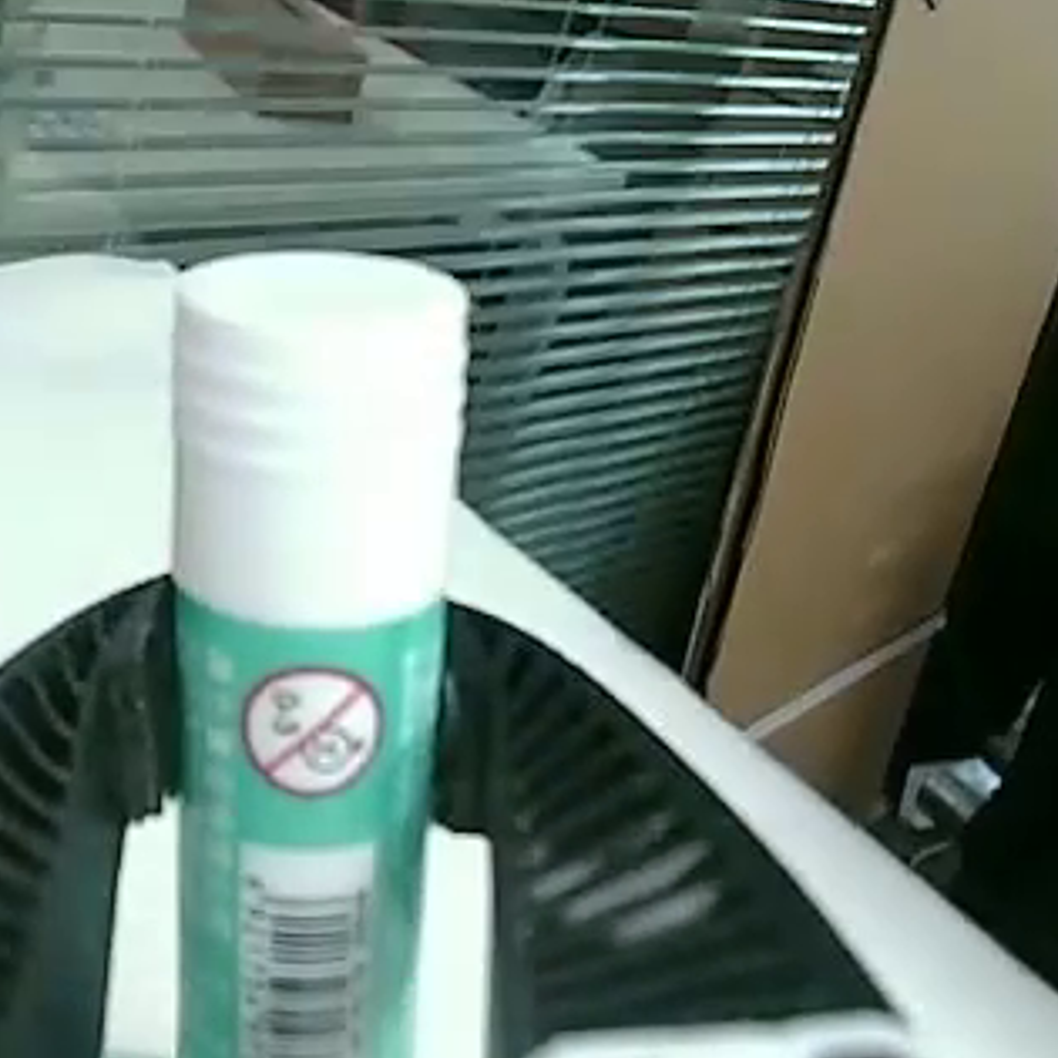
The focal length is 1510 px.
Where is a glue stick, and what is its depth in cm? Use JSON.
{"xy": [324, 361], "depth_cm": 11.5}
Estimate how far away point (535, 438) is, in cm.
105.9
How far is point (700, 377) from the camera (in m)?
1.14
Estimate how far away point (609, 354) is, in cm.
106.4
